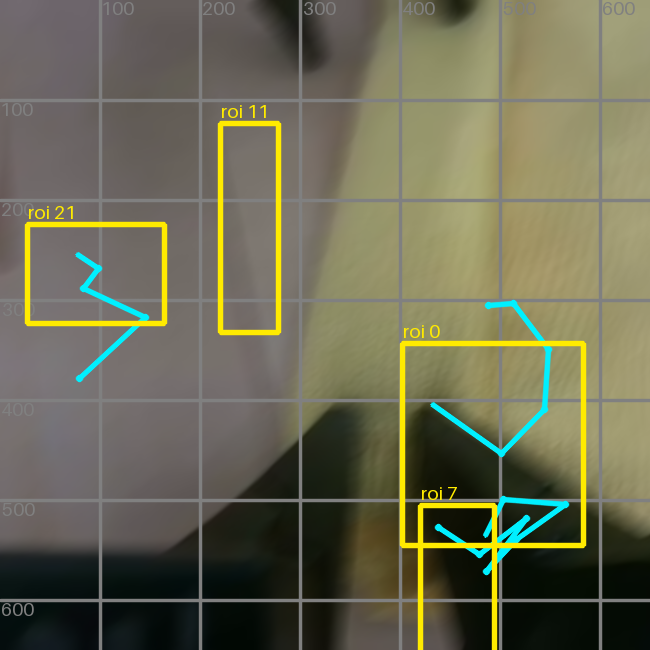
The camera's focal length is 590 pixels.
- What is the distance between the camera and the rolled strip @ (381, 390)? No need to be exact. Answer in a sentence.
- It's 102 mm away.
